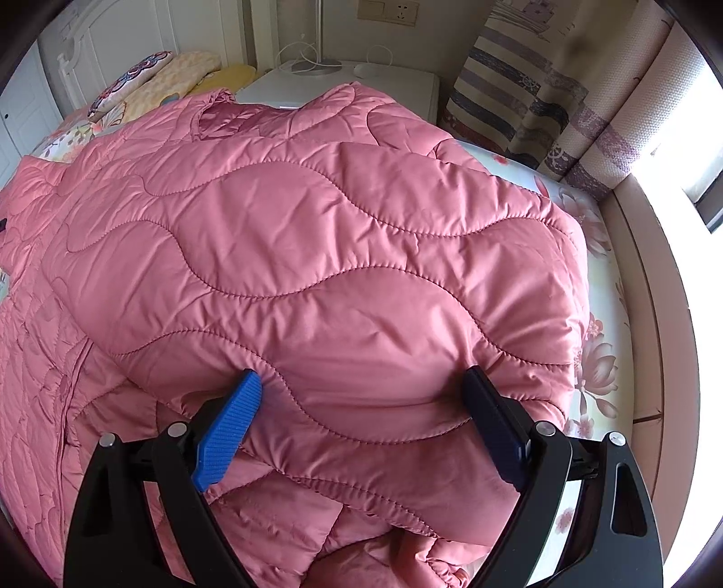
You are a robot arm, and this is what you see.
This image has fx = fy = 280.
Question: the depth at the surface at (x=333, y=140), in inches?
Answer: 7 in.

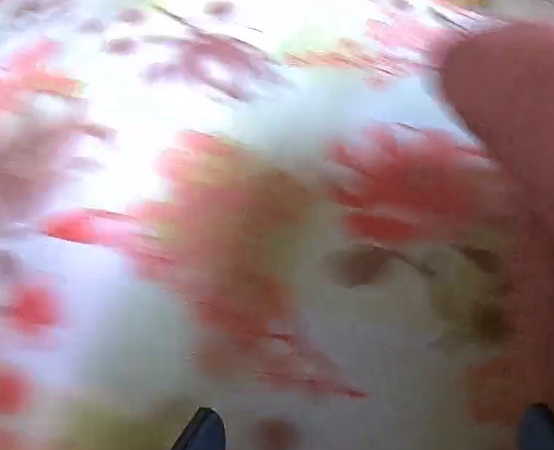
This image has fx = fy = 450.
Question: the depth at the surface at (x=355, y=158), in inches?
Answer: 7 in.

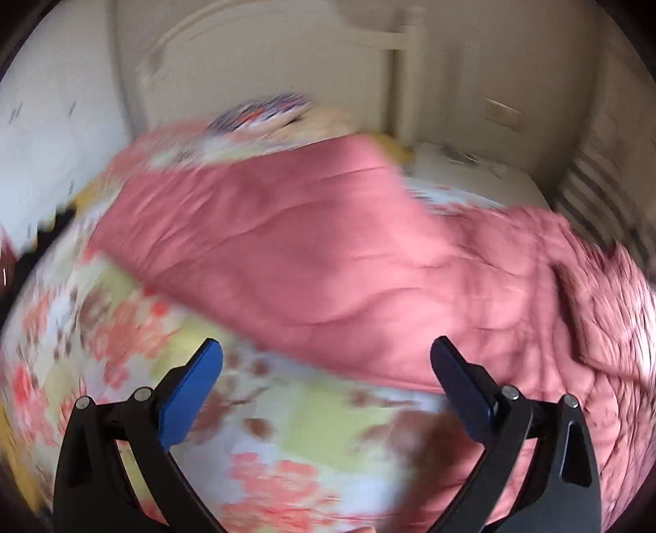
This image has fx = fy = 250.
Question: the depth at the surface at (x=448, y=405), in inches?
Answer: 6 in.

